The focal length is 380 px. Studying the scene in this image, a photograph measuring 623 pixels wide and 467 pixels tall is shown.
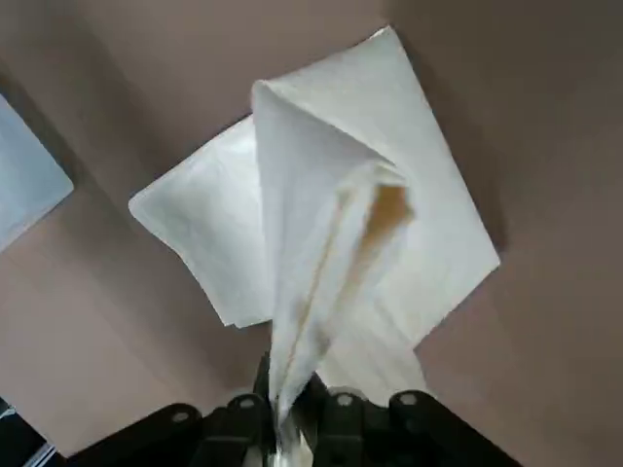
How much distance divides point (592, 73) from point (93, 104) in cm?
51.4

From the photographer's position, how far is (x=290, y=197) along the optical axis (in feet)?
0.542

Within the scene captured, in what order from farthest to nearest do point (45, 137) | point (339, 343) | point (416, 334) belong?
1. point (45, 137)
2. point (416, 334)
3. point (339, 343)

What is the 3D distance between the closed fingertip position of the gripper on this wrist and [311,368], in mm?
41

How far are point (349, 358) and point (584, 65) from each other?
0.291 metres

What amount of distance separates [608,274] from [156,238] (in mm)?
535

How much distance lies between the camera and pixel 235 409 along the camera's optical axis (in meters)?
0.106

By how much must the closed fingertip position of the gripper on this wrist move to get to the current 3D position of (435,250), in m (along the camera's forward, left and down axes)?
(0.102, -0.093, -0.044)

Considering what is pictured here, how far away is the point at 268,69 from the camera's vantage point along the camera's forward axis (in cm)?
37.0

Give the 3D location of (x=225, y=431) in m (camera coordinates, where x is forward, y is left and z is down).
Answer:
(0.097, 0.023, 0.051)

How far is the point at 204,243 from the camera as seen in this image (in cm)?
48.8

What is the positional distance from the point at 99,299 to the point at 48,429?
66.6cm

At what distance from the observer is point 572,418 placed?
0.449 meters

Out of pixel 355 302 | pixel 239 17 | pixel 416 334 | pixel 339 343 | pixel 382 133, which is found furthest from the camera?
pixel 239 17

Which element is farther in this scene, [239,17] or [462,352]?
[462,352]

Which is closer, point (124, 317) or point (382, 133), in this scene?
point (382, 133)

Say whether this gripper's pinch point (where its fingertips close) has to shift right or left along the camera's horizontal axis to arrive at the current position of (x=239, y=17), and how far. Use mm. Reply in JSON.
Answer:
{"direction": "left", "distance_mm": 61}

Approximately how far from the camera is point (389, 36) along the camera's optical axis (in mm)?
306

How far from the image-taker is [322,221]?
0.141 meters

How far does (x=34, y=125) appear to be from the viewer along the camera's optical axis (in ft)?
1.657

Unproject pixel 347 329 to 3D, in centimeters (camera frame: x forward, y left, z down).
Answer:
(20.4, -1.9, 5.1)

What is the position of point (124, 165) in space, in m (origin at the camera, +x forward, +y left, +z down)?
(0.487, 0.245, -0.090)

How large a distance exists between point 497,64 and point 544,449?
1.576 ft

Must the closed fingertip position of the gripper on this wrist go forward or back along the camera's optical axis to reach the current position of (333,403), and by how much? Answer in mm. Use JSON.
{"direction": "back", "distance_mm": 48}

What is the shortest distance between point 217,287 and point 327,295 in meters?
0.420

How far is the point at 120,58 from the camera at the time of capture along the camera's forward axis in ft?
1.364

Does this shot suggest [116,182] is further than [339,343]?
Yes
